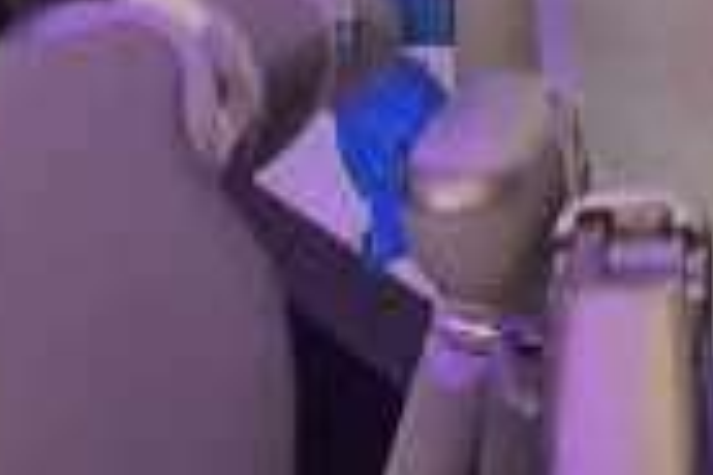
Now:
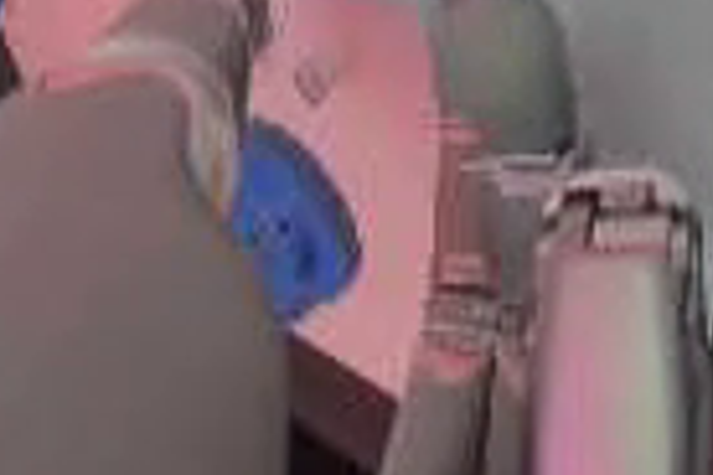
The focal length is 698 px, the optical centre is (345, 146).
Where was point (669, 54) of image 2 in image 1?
out of view
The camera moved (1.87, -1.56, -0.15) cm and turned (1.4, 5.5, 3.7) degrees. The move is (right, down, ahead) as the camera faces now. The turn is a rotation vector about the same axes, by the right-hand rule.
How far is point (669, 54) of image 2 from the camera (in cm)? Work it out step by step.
In image 1: out of view, so can't triangulate
Estimated depth ≈ 12.7 cm
